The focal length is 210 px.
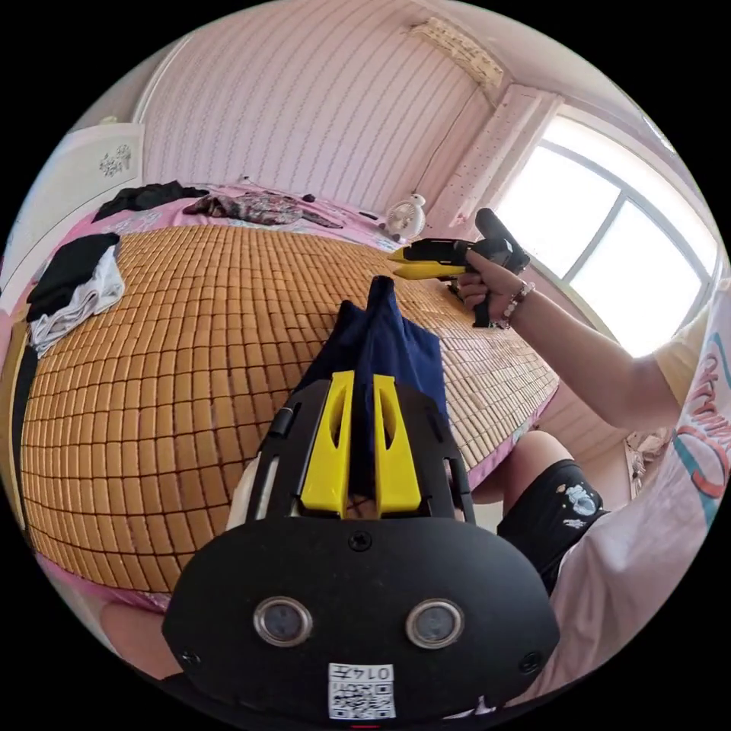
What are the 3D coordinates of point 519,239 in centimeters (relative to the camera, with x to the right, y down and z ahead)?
(134.8, -118.4, 141.6)

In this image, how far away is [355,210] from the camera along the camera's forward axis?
1394mm

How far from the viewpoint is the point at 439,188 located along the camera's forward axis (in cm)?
164.9

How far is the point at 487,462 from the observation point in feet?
1.046

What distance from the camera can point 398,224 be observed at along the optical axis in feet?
3.523

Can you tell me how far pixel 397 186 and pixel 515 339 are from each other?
1767mm

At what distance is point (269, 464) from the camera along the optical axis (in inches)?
2.72

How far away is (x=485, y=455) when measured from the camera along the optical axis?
314 millimetres

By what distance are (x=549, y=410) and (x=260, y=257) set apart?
2042mm

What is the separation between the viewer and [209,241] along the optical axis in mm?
396

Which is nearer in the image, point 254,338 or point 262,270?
point 254,338

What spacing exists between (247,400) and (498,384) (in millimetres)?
543

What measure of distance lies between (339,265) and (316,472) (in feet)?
1.945

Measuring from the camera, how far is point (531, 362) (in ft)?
2.507

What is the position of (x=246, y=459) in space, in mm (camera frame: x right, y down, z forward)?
(-120, 86, 179)

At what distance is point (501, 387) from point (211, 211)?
3.540 feet

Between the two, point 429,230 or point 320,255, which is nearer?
point 320,255

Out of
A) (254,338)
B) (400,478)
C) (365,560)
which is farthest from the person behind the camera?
(254,338)

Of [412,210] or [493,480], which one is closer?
[493,480]

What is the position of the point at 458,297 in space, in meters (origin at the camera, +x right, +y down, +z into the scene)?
(0.367, -0.308, 0.815)

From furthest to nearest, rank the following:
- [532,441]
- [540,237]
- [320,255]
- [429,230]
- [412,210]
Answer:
[429,230] → [540,237] → [412,210] → [320,255] → [532,441]

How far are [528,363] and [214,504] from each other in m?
0.998

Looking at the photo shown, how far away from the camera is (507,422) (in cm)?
40.2
